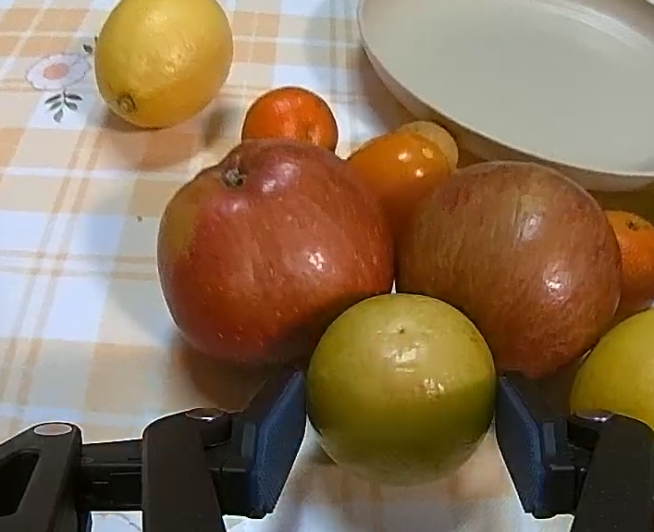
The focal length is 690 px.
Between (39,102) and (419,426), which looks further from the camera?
(39,102)

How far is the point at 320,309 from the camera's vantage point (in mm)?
172

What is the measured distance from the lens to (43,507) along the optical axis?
0.077m

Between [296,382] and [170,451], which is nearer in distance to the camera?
[170,451]

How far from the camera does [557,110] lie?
0.305 meters

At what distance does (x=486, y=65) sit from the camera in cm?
32.3

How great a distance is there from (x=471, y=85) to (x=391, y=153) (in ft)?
0.367

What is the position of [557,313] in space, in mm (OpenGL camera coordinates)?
(60, -13, -175)

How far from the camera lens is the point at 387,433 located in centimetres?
13.9

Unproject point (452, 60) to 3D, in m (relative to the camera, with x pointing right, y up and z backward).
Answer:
(0.060, 0.099, -0.321)

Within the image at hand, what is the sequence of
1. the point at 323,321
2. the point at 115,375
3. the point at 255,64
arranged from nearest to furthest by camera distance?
the point at 323,321 → the point at 115,375 → the point at 255,64

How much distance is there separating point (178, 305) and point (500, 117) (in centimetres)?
18.1

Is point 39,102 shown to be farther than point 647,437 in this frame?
Yes

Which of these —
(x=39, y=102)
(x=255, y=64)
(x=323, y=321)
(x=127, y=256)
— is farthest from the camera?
(x=255, y=64)

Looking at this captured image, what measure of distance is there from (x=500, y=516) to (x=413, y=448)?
0.062 metres

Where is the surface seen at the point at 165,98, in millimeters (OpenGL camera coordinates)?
(-61, 62, -249)

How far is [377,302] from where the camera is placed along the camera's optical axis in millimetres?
153

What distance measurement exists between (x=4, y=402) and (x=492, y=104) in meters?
0.236

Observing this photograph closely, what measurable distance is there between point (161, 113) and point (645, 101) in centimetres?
23.7

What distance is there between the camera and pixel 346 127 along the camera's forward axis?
0.949ft

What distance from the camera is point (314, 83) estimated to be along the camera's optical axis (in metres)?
0.308

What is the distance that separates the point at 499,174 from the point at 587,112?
14.7 cm

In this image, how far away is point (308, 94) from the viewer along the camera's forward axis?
0.251m
